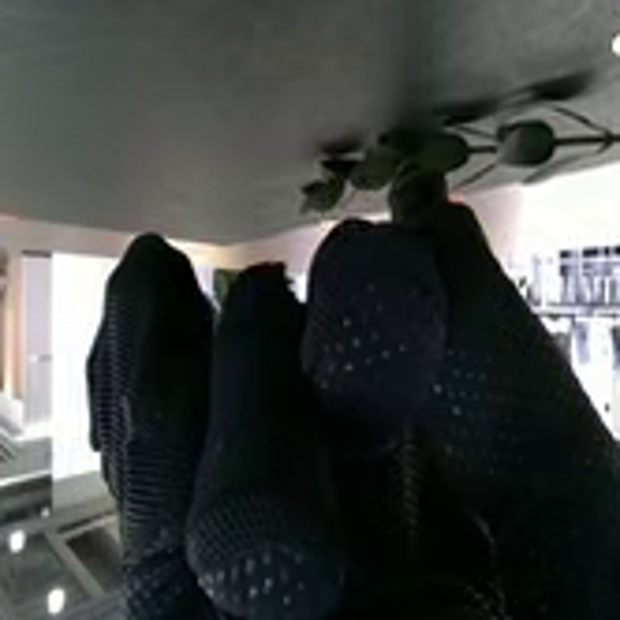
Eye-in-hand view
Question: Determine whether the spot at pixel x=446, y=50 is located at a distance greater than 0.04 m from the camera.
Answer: yes

